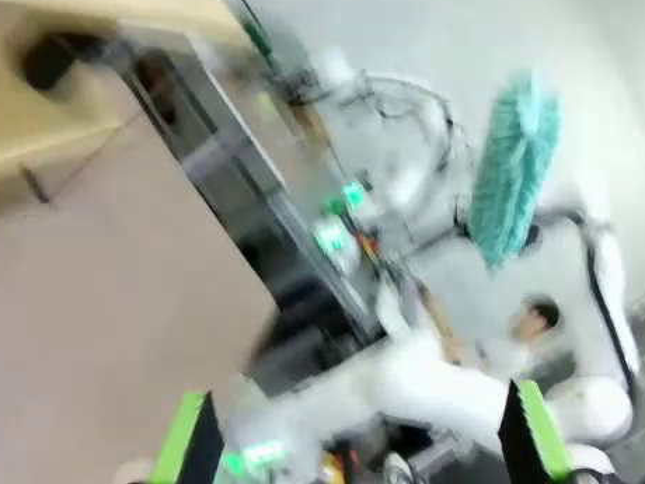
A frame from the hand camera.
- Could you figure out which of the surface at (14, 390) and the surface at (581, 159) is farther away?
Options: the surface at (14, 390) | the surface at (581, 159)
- the surface at (581, 159)
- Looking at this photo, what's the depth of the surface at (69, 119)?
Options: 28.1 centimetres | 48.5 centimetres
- 48.5 centimetres
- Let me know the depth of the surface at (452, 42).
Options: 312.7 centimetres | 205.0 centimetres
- 312.7 centimetres
